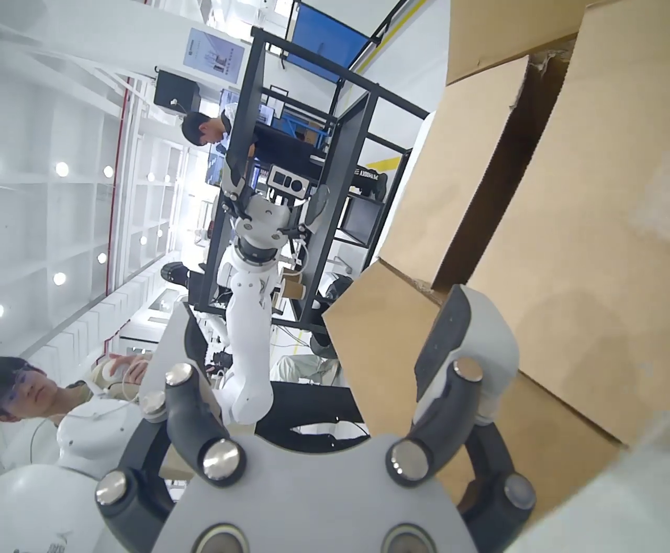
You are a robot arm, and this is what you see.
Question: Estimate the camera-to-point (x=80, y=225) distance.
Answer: Somewhere near 3.54 meters.

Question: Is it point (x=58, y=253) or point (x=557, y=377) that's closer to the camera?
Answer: Point (x=557, y=377) is in front.

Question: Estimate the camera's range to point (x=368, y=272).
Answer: Depth: 0.37 meters.

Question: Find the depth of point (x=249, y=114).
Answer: It's 0.73 meters away.

